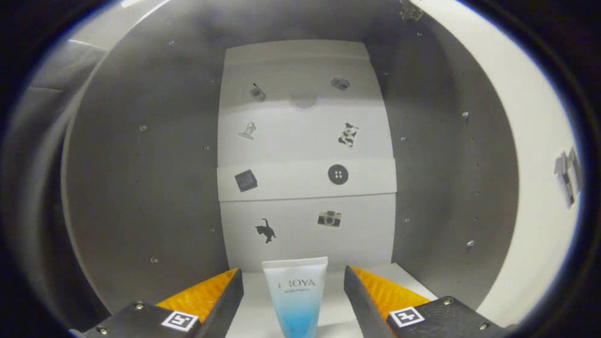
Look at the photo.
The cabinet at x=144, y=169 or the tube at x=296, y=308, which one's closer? the tube
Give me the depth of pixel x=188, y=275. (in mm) about 214 millimeters
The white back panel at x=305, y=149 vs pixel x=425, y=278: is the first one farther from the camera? yes
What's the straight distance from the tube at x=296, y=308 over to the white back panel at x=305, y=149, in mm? about 325 millimeters
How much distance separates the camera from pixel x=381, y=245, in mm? about 373 millimeters
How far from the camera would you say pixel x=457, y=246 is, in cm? about 17.9 centimeters
